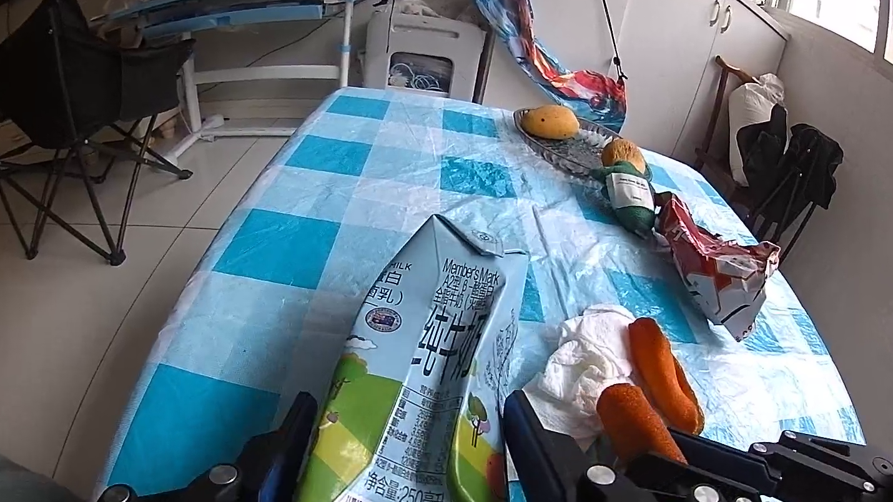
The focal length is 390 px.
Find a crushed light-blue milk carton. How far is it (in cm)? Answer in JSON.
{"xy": [423, 390], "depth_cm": 9.8}
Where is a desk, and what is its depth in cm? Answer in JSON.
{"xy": [235, 2], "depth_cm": 71.8}
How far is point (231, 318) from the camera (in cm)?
15.4
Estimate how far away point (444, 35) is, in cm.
94.5
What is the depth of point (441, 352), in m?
0.106
